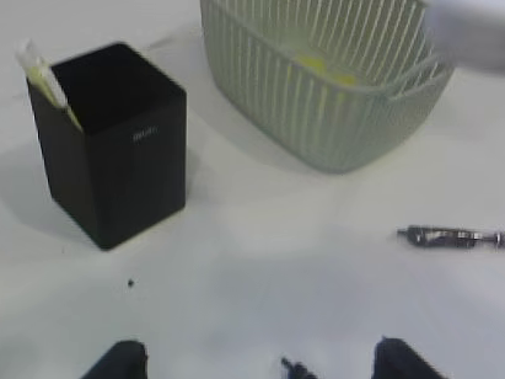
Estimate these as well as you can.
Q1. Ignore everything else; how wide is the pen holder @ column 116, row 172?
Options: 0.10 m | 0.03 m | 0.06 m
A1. 0.10 m

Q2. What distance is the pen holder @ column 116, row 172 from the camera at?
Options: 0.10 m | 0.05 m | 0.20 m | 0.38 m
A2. 0.38 m

